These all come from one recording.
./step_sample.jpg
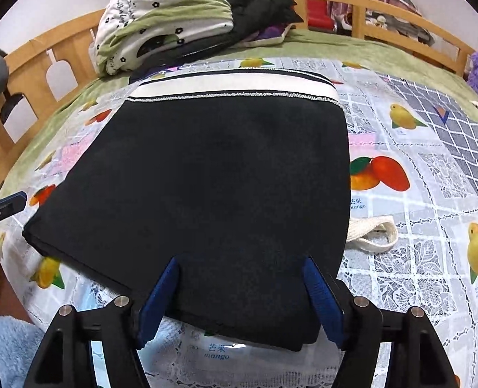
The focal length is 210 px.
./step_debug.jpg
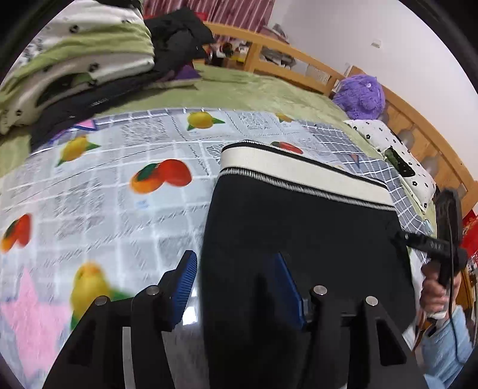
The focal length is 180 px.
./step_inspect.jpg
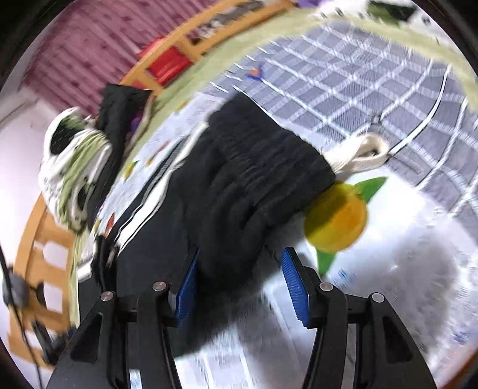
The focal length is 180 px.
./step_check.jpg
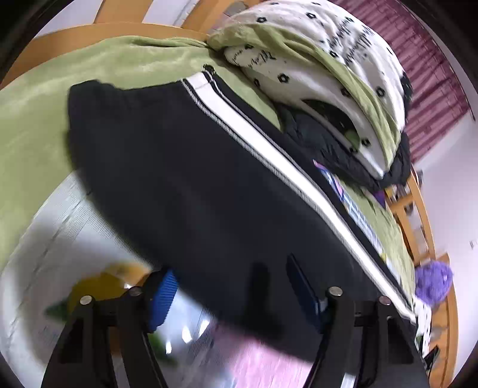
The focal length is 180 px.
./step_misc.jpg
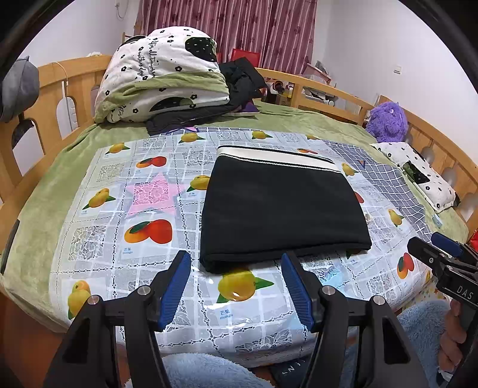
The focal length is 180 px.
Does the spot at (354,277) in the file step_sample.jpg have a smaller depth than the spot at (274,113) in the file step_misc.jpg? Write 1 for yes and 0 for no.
1
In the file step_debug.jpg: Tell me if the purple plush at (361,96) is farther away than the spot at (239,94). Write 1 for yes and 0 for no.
1
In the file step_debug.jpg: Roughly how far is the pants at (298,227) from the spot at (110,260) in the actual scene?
193 mm
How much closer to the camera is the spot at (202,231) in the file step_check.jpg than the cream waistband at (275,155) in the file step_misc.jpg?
283 mm
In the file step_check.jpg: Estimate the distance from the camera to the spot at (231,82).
329 mm
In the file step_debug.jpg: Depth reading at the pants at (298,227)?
173 mm
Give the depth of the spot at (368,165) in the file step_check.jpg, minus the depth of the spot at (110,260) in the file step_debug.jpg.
243 mm
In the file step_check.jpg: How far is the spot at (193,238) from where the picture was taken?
119 mm
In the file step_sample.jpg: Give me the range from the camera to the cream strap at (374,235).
148 mm
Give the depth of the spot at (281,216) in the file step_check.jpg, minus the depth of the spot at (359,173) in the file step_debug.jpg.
-245 mm
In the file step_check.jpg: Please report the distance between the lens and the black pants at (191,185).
135 mm
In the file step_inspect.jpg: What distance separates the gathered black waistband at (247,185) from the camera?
126 mm
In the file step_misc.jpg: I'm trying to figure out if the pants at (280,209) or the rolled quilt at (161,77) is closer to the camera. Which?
The pants
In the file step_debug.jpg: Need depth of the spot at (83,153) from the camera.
209 mm
